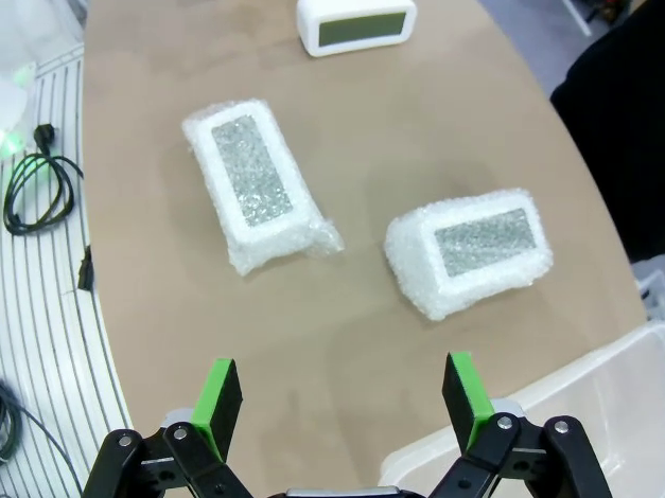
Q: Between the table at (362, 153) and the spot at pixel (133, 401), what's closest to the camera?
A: the spot at pixel (133, 401)
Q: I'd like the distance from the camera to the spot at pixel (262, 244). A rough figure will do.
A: 12 in
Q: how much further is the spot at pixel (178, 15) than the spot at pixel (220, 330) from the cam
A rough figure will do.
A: 4 in
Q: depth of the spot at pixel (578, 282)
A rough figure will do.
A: 15 in
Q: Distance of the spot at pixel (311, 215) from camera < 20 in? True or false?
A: true
